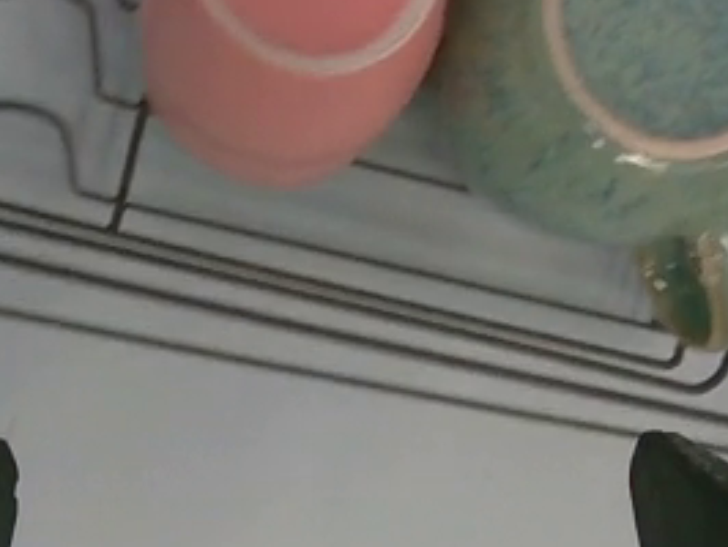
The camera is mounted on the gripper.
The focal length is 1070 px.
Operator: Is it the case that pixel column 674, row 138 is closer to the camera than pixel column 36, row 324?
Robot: Yes
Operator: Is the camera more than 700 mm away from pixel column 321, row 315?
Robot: No
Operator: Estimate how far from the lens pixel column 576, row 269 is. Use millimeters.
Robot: 376 mm
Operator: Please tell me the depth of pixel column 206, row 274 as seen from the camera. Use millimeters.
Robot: 356 mm
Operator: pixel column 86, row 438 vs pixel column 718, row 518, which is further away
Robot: Pixel column 86, row 438
